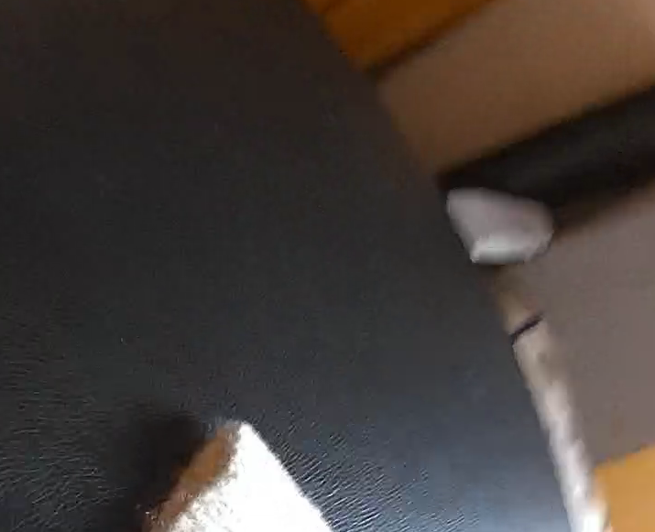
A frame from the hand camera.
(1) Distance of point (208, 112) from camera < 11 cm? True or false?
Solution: false
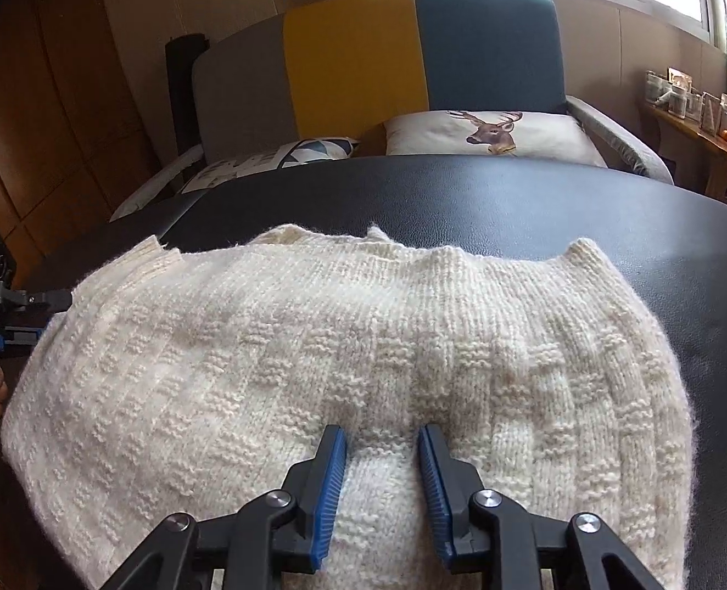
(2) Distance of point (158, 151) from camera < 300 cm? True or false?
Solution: true
